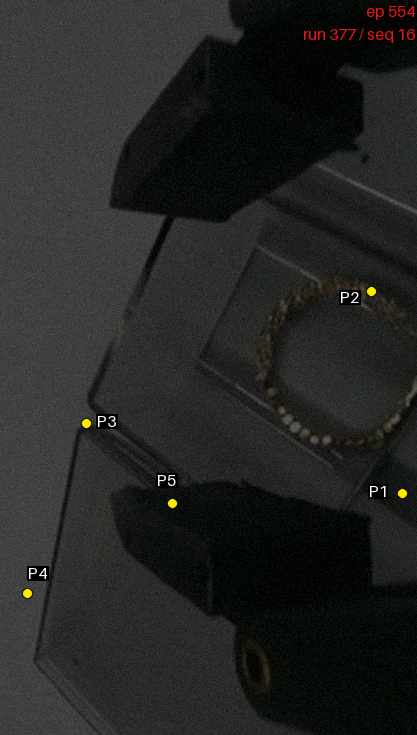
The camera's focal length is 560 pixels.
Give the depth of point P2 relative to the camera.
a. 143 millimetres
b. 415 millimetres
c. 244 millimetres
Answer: a
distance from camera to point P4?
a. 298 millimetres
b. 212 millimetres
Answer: b
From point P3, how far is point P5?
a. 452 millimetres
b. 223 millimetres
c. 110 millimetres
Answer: c
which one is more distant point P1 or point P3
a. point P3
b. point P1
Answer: a
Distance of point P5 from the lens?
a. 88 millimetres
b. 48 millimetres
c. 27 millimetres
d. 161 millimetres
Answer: a
